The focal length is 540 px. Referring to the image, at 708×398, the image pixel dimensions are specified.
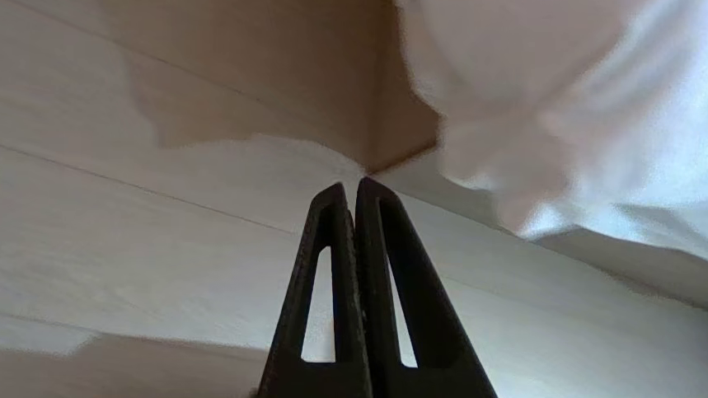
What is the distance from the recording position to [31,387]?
1.951 feet

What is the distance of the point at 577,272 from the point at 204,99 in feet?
2.874

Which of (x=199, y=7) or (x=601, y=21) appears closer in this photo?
(x=601, y=21)

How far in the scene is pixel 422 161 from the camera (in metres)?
0.860

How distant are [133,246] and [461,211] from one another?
597mm

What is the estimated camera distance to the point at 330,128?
2.995 ft

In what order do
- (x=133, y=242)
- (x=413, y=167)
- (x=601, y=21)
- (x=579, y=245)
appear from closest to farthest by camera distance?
(x=601, y=21)
(x=133, y=242)
(x=413, y=167)
(x=579, y=245)

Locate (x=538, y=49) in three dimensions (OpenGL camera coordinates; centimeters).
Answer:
(12.7, 10.3, -38.8)

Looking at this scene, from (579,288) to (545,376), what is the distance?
0.226 metres

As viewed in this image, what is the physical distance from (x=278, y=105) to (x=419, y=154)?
0.237 meters

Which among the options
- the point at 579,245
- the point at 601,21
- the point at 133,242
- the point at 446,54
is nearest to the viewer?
the point at 601,21

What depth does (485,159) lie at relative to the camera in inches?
18.69

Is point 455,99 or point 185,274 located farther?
point 185,274

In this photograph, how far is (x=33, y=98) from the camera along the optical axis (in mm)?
668

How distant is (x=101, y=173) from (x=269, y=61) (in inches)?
12.96

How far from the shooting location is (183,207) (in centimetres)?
74.6

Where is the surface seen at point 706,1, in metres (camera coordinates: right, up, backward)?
(0.208, 0.117, -0.342)

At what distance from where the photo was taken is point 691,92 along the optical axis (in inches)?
14.38

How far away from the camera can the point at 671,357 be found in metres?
1.327

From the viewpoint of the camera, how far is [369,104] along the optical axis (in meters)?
0.972

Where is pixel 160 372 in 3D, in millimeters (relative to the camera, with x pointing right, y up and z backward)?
(-256, -230, -677)

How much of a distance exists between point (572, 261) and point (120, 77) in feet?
3.206

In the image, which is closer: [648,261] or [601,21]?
[601,21]
